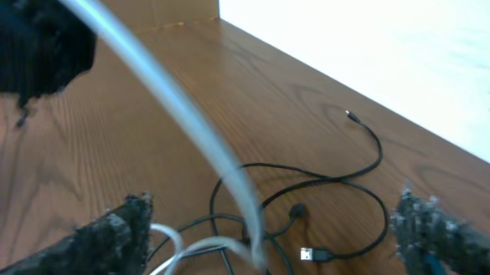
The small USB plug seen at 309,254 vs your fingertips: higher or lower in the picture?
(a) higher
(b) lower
b
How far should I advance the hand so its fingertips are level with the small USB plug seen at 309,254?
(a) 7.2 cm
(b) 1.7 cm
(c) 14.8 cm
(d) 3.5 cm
c
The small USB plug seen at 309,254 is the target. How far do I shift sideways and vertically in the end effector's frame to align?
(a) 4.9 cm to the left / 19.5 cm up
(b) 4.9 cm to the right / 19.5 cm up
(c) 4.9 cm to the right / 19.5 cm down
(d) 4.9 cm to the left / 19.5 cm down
c
